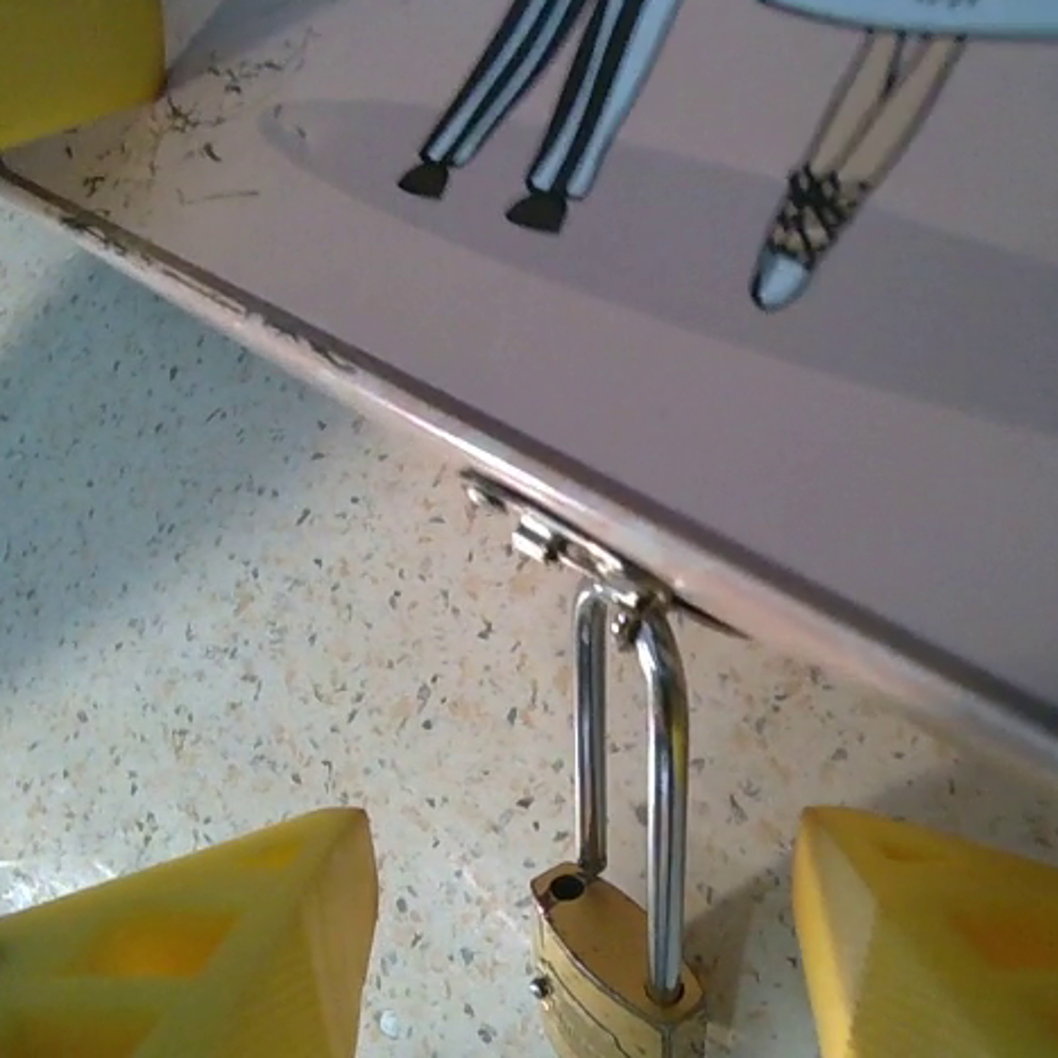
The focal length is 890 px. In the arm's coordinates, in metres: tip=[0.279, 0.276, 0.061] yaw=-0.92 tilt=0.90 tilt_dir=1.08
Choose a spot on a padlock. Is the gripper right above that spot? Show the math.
Padlock: pixel (619, 995)
Spot straight below the gripper: (655, 849)
Error right in the image ~ -0.006 m
Error up in the image ~ -0.017 m
Image right, in the arm's axes = (cos(yaw), sin(yaw)) = (cos(-0.92), sin(-0.92)) = (0.606, -0.796)
Image up, in the arm's axes = (-sin(yaw), cos(yaw)) = (0.796, 0.606)
Move = error right * image right + error up * image up = -0.006 * (0.606, -0.796) + (-0.017) * (0.796, 0.606) = (-0.017, -0.006) m
Goal = tip + move = (0.279, 0.276) + (-0.017, -0.006) = (0.262, 0.270) m
Distance to move = sqrt((-0.017)**2 + (-0.006)**2) = 0.018 m
Lined up (within 0.02 m)? 0.018 < 0.02, so yes
